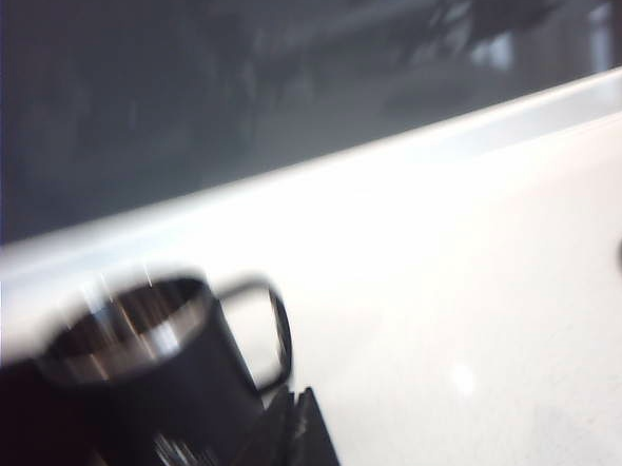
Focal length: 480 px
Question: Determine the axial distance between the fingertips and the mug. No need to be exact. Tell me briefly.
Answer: The mug lies ahead of the gripper tips, along the gripper axis, by 7 centimeters.

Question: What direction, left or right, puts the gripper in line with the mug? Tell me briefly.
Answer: Measured against the claw, the mug lies left.

